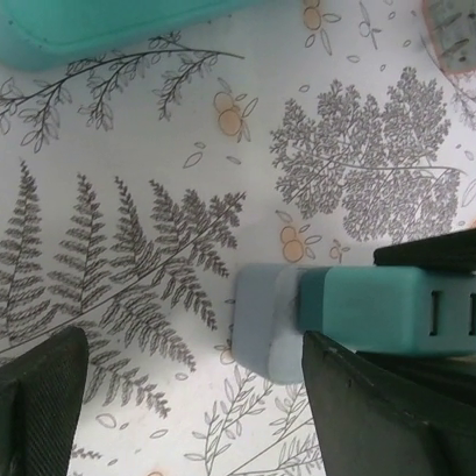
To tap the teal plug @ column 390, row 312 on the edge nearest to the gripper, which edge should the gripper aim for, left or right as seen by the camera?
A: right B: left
B
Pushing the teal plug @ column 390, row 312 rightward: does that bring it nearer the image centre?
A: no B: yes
A
